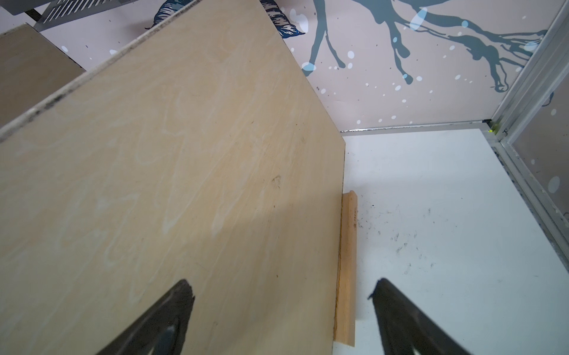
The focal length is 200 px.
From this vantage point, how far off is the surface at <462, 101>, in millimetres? Roughly 427 mm.
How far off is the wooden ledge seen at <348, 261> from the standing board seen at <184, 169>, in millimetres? Roughly 234 mm.
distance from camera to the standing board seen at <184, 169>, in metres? Roughly 0.135 m.
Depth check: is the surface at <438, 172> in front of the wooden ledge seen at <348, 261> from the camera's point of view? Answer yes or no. No.
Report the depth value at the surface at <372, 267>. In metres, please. Roughly 0.309 m.
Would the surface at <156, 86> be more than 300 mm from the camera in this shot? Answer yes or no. No.
